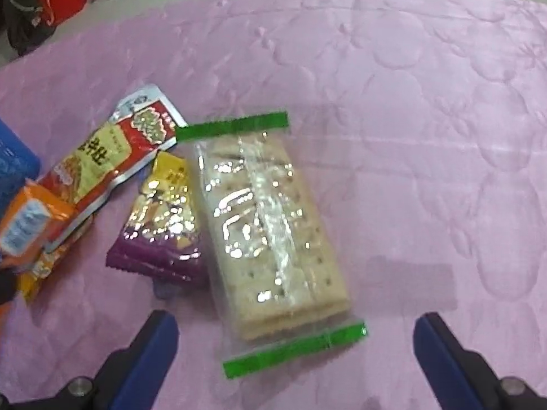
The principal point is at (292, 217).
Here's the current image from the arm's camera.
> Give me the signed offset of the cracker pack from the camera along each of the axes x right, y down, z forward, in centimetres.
(-1.4, 0.6, 16.4)
